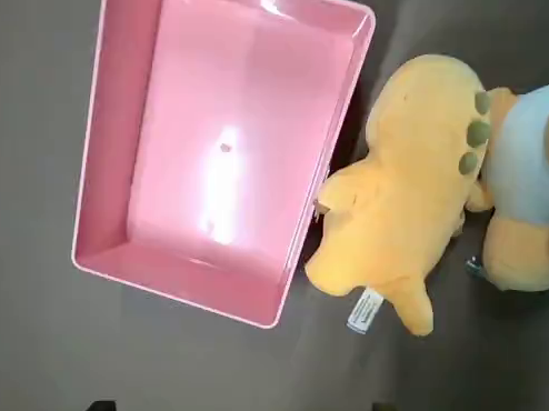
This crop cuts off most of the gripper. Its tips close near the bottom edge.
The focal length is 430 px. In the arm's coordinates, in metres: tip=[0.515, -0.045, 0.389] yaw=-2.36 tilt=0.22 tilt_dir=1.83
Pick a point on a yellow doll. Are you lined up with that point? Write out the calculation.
Yellow doll: pixel (395, 204)
Going straight down, the gripper lands at: (301, 220)
Error right in the picture ≈ 0.089 m
Error up in the picture ≈ 0.029 m
Picture right, in the arm's axes = (cos(yaw), sin(yaw)) = (cos(-2.36), sin(-2.36)) = (-0.710, -0.704)
Picture up, in the arm's axes = (-sin(yaw), cos(yaw)) = (0.704, -0.710)
Move = error right · picture right + error up · picture up = 0.089 · (-0.710, -0.704) + 0.029 · (0.704, -0.710) = (-0.043, -0.083) m
Target = tip + move = (0.515, -0.045) + (-0.043, -0.083) = (0.472, -0.128) m
Distance to move = √((-0.043)² + (-0.083)²) = 0.093 m
Lined up (within 0.02 m)? 0.093 ≥ 0.02, so no
